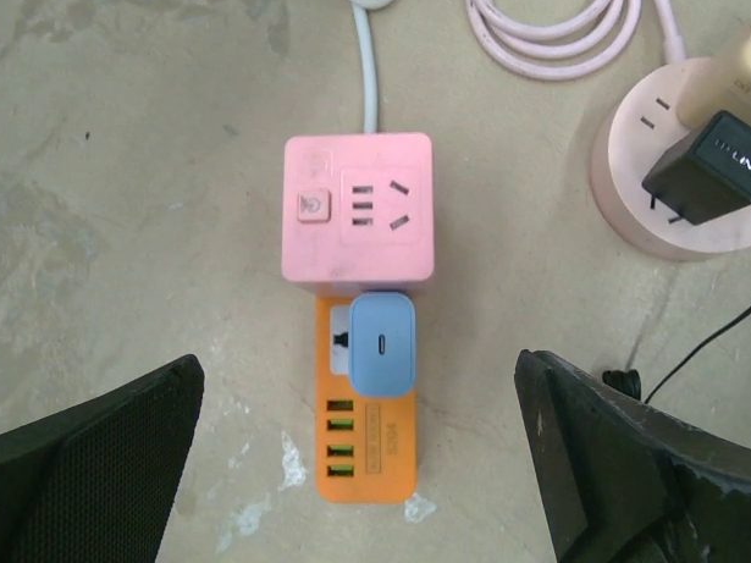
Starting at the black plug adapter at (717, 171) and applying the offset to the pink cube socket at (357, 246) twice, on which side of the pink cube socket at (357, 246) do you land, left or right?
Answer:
Left.
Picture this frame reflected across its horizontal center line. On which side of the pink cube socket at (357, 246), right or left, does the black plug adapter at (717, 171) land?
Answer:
Right.
